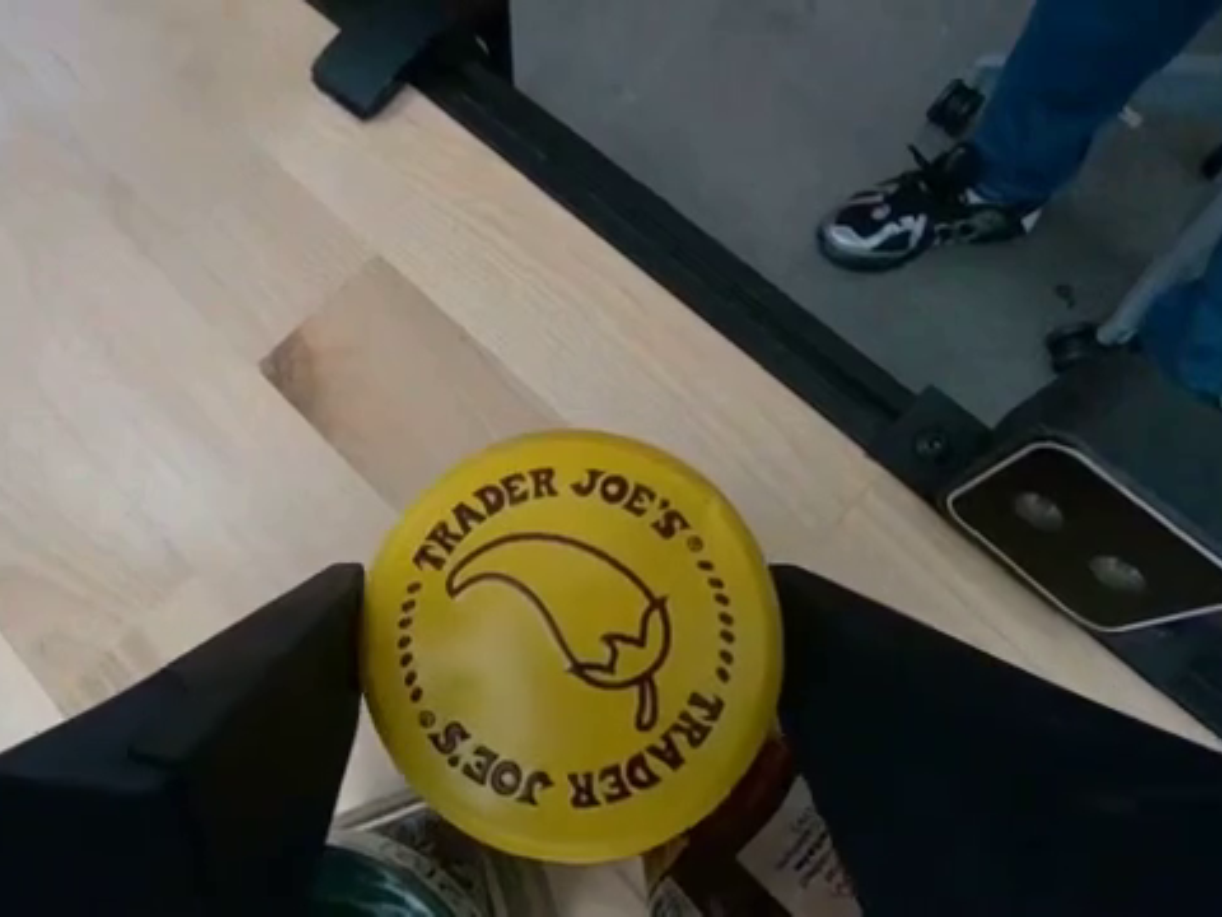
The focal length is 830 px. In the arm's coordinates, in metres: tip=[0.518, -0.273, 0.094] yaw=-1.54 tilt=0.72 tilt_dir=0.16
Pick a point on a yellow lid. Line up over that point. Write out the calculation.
Yellow lid: pixel (574, 622)
Going straight down, the gripper lands at: (569, 611)
Gap right in the picture: about 0.002 m
Gap up in the picture: about -0.005 m
Picture right, in the arm's axes = (cos(yaw), sin(yaw)) = (cos(-1.54), sin(-1.54)) = (0.031, -1.000)
Picture up, in the arm's axes = (-sin(yaw), cos(yaw)) = (1.000, 0.031)
Move = gap right * picture right + gap up * picture up = 0.002 * (0.031, -1.000) + (-0.005) * (1.000, 0.031) = (-0.005, -0.002) m
Target = tip + move = (0.518, -0.273) + (-0.005, -0.002) = (0.513, -0.275) m
Distance to move = sqrt((-0.005)^2 + (-0.002)^2) = 0.005 m
Lined up already (within 0.02 m)? 0.005 < 0.02, so yes
